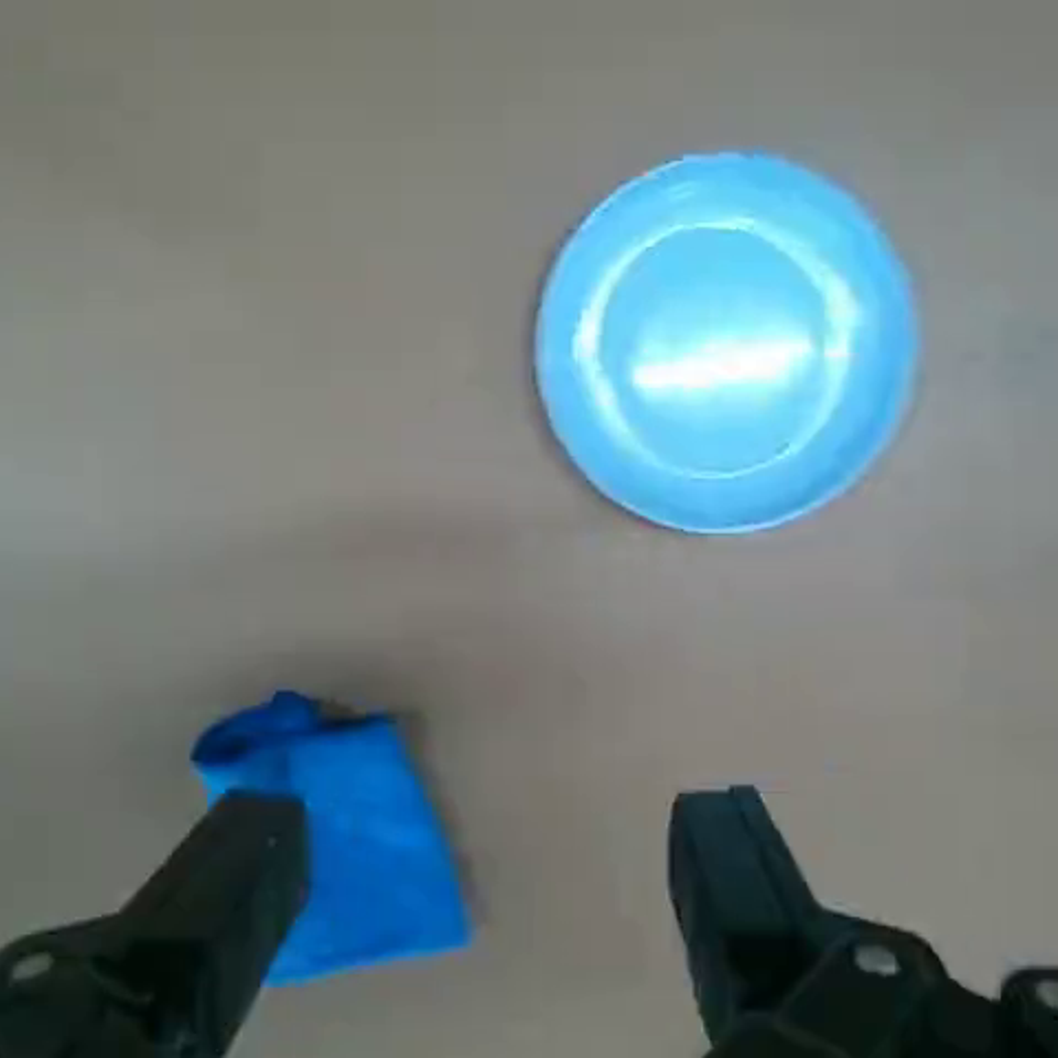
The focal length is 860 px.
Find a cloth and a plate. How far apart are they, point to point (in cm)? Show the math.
Cloth: pixel (340, 849), depth ≈ 47.9 cm
Plate: pixel (726, 340), depth ≈ 46.8 cm
Difference across the image ≈ 35.6 cm
Depth difference = 47.9 - 46.8 = 1.1 cm
Distance = √(difference across the image² + depth difference²) = √(35.6² + 1.1²) = 35.6 cm
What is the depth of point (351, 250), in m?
0.471
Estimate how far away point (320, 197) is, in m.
0.468
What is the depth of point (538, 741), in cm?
49.7
